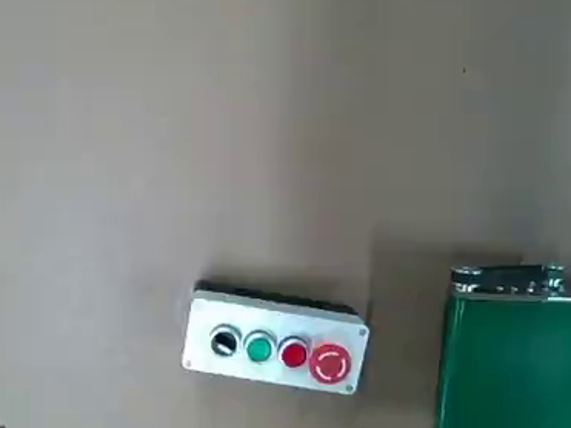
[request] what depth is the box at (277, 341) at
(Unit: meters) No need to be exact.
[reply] 0.56 m or so.
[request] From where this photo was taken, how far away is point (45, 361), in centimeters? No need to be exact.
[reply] 60 cm, roughly.
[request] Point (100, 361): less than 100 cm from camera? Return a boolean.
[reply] True
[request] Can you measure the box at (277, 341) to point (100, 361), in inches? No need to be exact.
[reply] About 8 in.
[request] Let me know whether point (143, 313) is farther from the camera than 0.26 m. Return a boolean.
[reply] True
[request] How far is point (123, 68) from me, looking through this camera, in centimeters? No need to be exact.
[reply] Depth: 58 cm.
